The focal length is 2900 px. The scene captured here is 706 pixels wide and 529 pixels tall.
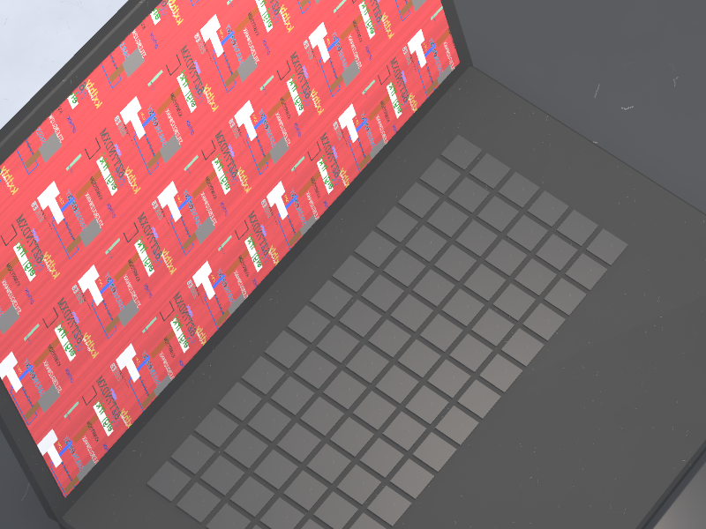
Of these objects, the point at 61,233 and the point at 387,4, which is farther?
the point at 387,4

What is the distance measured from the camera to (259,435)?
1.466 meters

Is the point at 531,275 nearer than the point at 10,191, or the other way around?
the point at 10,191

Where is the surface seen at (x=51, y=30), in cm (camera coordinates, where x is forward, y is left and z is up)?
(234.3, 24.3, 18.9)

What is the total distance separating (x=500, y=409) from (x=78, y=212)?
0.251 meters

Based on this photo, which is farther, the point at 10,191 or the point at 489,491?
the point at 489,491

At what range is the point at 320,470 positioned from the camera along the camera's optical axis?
1.456m

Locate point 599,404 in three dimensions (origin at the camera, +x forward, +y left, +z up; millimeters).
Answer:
(1480, -126, -71)

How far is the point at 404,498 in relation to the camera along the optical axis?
1.449 metres

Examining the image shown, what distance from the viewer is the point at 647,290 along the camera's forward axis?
151.3cm

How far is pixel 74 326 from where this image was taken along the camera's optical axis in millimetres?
1397

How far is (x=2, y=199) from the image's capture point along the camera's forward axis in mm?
1325

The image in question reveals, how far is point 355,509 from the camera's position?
144.6cm

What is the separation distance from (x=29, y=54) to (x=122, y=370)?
3.059 ft

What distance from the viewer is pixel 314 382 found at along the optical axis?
1.481m

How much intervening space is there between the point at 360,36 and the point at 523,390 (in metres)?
0.200

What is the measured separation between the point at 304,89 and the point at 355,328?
12.7 centimetres
